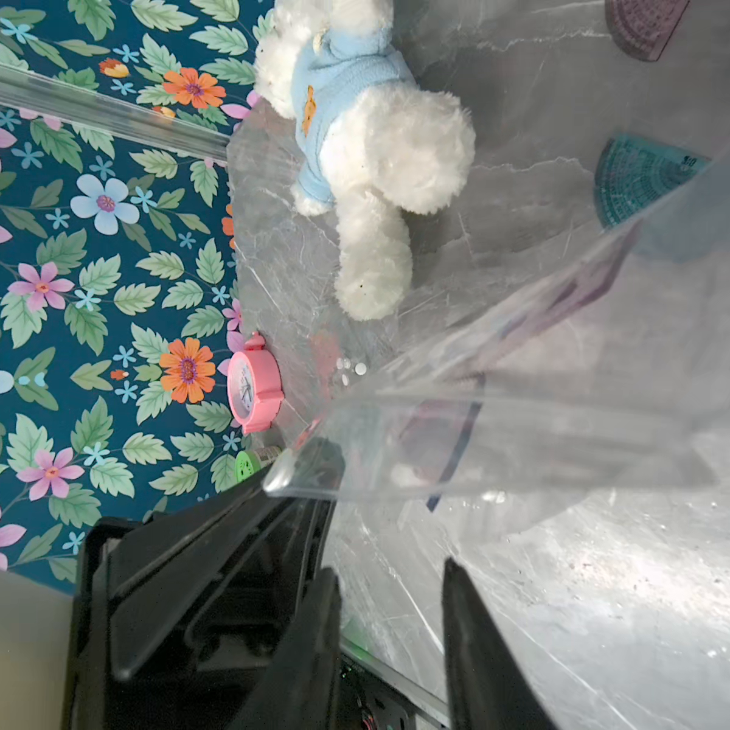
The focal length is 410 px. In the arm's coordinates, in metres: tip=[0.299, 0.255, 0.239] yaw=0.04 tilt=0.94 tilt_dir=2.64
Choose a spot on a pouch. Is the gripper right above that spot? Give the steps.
Pouch: pixel (598, 391)
Going straight down, the gripper lands at: (678, 440)
Offset right in the picture: about -0.045 m
Offset up in the picture: about 0.024 m
Picture right, in the arm's axes = (cos(yaw), sin(yaw)) = (cos(0.04), sin(0.04)) = (0.999, 0.040)
Picture up, in the arm's axes = (-sin(yaw), cos(yaw)) = (-0.040, 0.999)
Move = offset right * picture right + offset up * picture up = -0.045 * (0.999, 0.040) + 0.024 * (-0.040, 0.999) = (-0.046, 0.022) m
Goal = tip + move = (0.299, 0.255) + (-0.046, 0.022) = (0.253, 0.277) m
Length of the move = sqrt((-0.046)^2 + 0.022^2) = 0.051 m
Lined up (within 0.02 m)? 0.051 >= 0.02, so no
